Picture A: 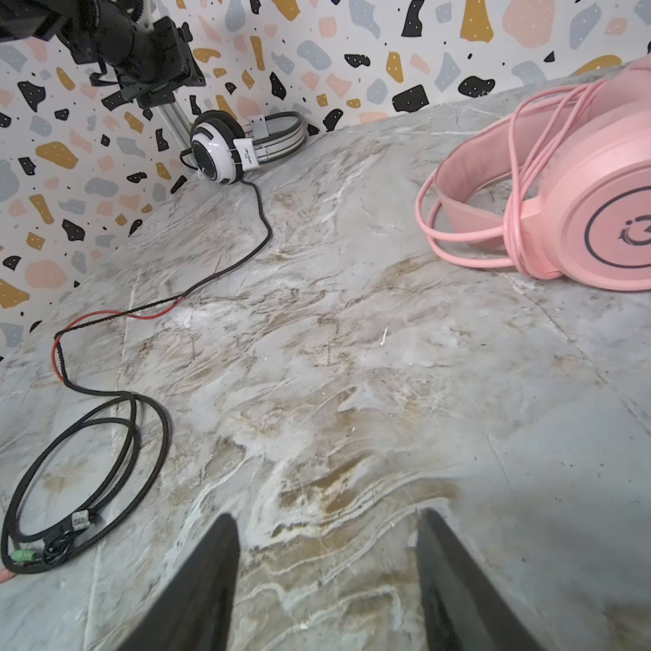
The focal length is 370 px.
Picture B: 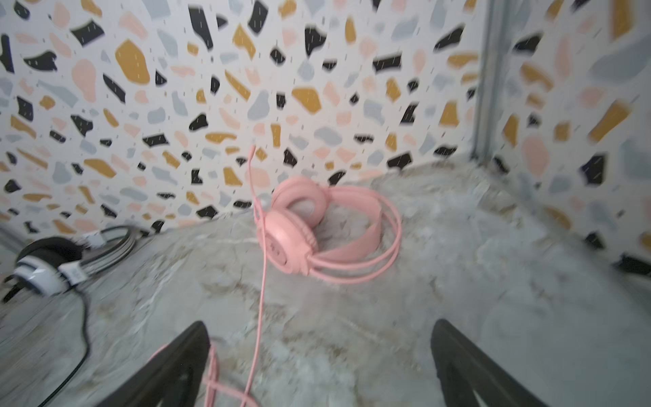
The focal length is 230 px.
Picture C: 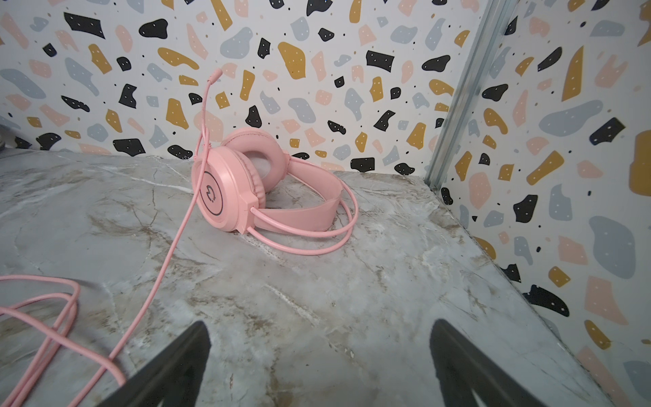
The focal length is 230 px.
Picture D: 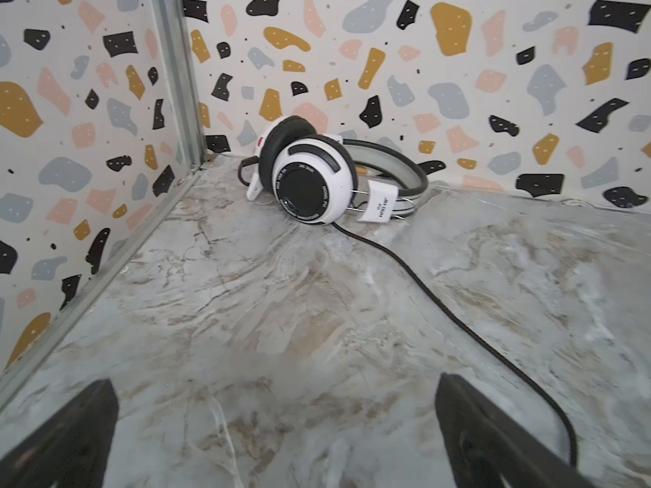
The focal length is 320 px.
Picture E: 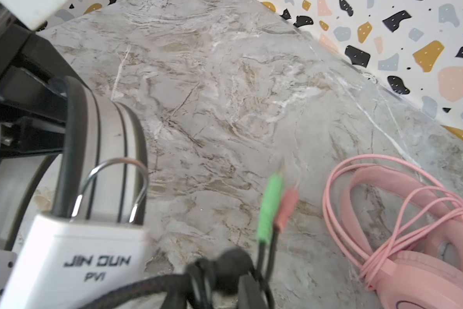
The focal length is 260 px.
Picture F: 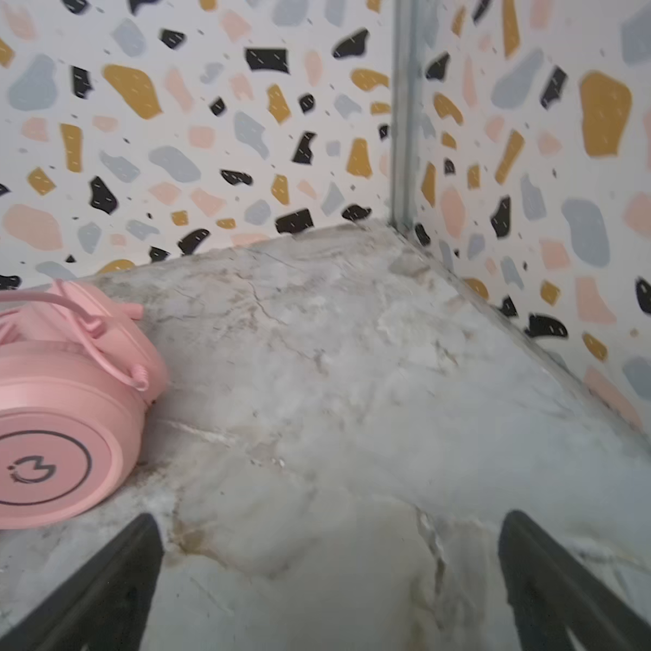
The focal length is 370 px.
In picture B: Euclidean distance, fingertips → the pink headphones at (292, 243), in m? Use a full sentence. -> The gap between the jaw tips and the pink headphones at (292, 243) is about 0.227 m.
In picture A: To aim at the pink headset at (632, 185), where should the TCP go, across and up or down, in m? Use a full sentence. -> Before approaching the pink headset at (632, 185), the arm must first move 0.156 m right and 0.062 m up.
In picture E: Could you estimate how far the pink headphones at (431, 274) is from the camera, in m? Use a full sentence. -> Judging by eye, the pink headphones at (431, 274) are 0.263 m from the camera.
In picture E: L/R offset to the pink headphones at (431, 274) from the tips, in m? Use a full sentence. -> Lining my fingers up with the pink headphones at (431, 274) takes a sideways move of 0.222 m right.
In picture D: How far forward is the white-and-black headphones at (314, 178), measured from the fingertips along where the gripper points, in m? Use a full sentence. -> The approach-axis offset between the TCP and the white-and-black headphones at (314, 178) is 0.265 m.
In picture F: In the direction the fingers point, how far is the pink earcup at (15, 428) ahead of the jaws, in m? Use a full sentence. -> The approach depth from the fingertips to the pink earcup at (15, 428) is about 0.075 m.
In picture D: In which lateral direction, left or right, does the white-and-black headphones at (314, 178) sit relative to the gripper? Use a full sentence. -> With the gripper as reference, the white-and-black headphones at (314, 178) sit to the right.
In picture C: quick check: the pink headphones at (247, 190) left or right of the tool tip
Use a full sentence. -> To line up with the pink headphones at (247, 190), the gripper must shift left.
